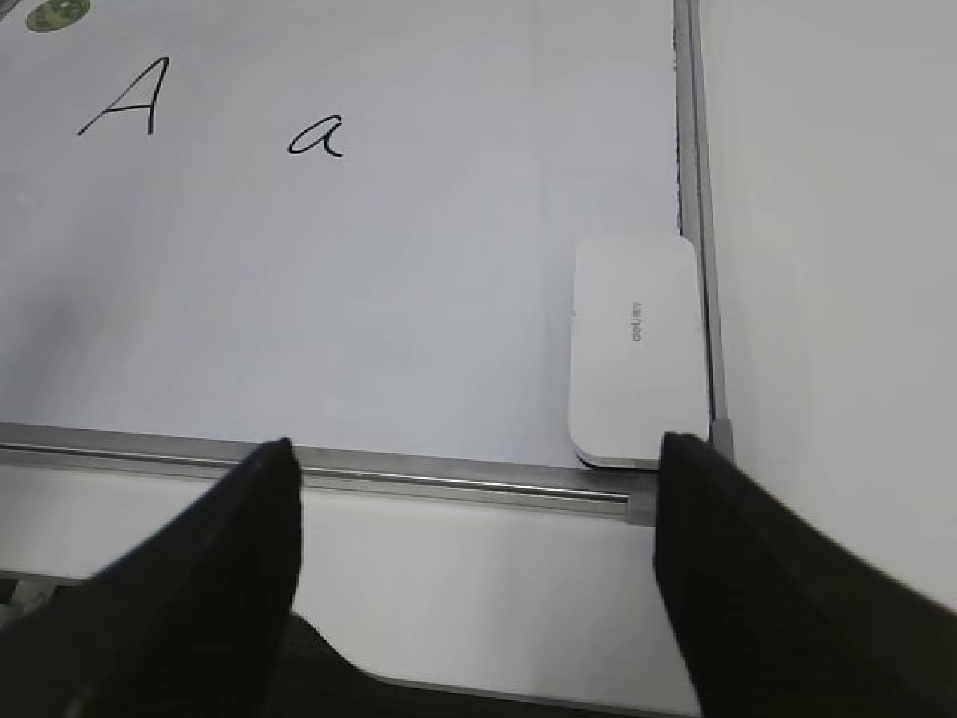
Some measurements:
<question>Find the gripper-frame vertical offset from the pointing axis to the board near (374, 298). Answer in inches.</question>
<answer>down: 3.4 inches</answer>
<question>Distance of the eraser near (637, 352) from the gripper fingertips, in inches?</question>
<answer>9.4 inches</answer>
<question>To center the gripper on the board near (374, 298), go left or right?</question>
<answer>left</answer>
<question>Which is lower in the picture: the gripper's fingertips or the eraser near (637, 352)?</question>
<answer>the gripper's fingertips</answer>
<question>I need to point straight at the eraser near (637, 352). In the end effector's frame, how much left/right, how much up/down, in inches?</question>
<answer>right: 3.2 inches / down: 3.1 inches</answer>
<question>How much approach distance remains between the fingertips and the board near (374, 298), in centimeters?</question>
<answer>29.8 centimeters</answer>
